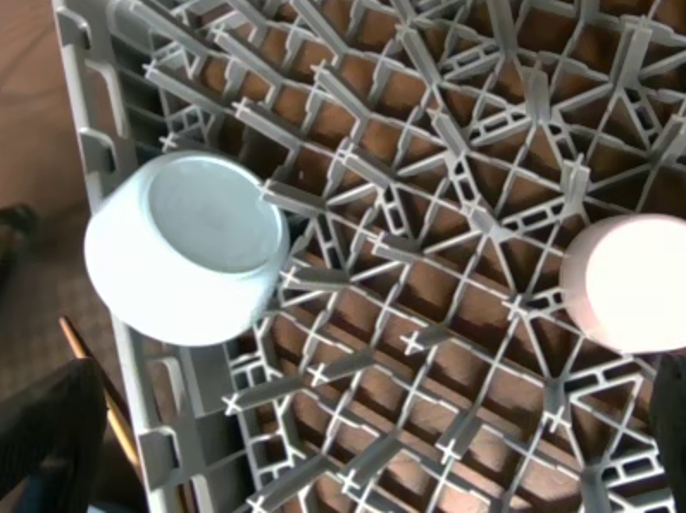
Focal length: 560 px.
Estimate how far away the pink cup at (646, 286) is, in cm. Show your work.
Real size ~ 6.1 cm
Endpoints: (646, 214), (646, 353)
Size in pixels = 353 - 214 = 139 px
Depth = focal length * real size / size in pixels = 560 * 6.1 / 139 = 24.6 cm
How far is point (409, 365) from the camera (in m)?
0.36
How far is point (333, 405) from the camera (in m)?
0.36
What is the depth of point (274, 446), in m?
0.38
